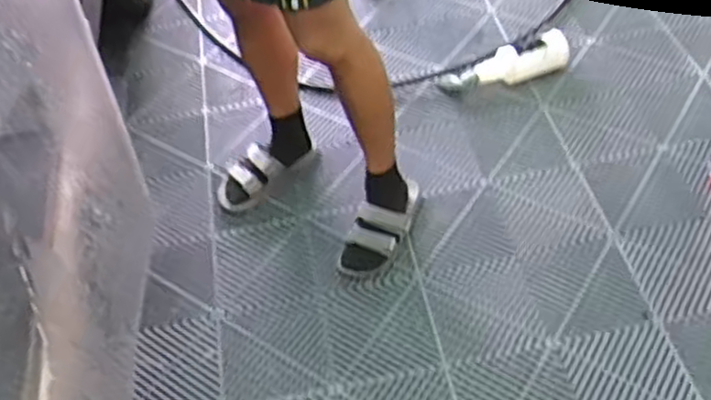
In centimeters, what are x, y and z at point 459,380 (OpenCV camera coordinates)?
(17.5, 30.3, 118.5)

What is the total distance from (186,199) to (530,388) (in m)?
0.778

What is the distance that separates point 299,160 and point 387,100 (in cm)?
32.0

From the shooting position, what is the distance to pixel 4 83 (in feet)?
2.301

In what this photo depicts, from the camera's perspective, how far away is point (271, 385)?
1199 mm

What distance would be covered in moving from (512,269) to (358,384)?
36.8 centimetres

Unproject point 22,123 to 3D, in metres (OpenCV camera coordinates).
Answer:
(-0.339, -0.078, 0.718)

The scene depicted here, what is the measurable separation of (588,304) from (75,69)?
36.54 inches

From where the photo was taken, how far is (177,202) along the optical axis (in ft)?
4.818

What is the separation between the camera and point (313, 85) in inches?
66.63

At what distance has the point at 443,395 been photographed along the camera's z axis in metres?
1.170

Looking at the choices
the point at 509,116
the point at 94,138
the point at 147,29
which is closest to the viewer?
the point at 94,138

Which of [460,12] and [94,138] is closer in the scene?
[94,138]

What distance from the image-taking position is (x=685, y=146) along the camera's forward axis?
1512 mm

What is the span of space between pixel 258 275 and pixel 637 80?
0.999m

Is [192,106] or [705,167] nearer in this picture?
[705,167]

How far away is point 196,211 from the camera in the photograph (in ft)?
4.743

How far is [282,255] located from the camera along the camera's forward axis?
137.0cm

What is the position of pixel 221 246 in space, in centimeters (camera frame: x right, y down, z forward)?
(-26.3, 9.1, 138.2)

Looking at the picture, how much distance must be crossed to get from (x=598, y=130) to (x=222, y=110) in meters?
0.853

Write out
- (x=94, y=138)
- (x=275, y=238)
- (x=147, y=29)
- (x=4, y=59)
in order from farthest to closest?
(x=147, y=29) > (x=275, y=238) > (x=94, y=138) > (x=4, y=59)

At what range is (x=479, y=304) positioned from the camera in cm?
127.9

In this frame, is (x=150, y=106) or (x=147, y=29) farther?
(x=147, y=29)
